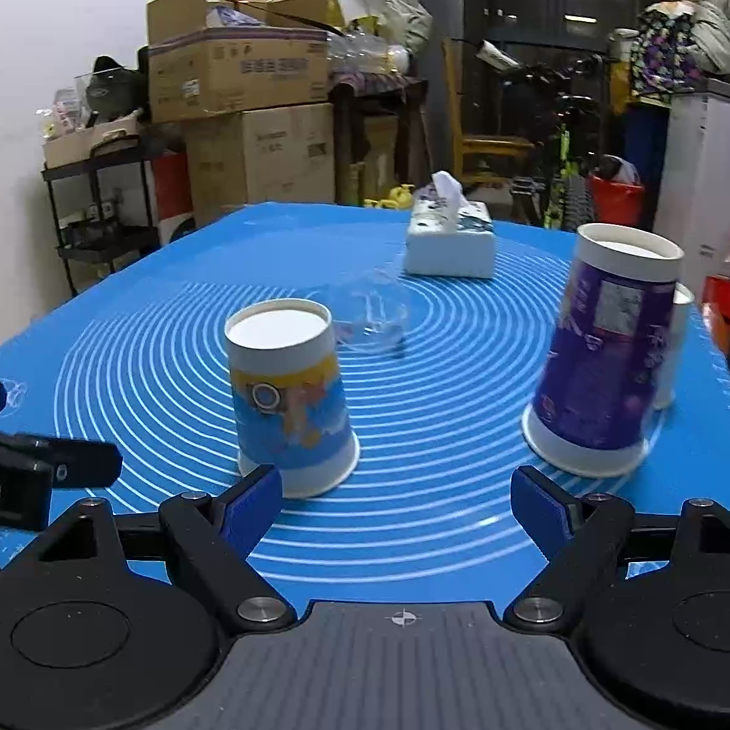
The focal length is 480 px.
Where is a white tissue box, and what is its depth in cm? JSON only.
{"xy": [437, 249], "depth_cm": 46.3}
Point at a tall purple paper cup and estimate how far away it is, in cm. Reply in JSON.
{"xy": [591, 405], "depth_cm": 23.3}
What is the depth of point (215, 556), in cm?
7.1
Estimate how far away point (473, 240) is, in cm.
45.5
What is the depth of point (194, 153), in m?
1.09
